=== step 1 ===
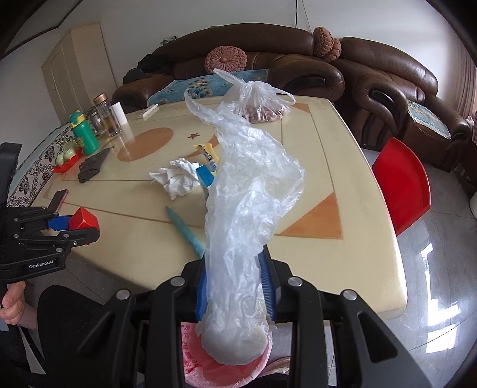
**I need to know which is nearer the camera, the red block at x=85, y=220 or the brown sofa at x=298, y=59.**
red block

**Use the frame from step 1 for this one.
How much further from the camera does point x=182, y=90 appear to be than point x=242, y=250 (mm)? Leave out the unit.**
1016

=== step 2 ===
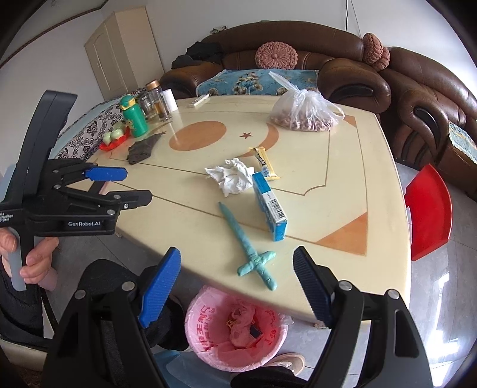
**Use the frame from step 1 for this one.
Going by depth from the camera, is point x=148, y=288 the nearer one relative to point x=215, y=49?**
Yep.

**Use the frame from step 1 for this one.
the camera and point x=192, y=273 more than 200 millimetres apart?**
Nope.

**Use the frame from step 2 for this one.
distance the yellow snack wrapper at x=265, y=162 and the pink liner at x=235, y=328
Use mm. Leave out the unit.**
530

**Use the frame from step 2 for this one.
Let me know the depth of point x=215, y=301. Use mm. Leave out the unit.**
495

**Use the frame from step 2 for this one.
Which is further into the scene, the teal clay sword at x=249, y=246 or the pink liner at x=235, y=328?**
pink liner

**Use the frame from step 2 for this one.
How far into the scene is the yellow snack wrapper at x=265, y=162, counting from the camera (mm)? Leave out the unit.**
390

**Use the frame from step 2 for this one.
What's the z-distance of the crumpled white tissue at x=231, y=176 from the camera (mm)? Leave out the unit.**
381

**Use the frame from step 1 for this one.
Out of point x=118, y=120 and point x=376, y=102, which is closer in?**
point x=118, y=120

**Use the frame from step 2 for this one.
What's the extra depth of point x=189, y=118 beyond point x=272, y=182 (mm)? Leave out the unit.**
309

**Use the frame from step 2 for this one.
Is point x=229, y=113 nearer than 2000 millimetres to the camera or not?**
Yep.

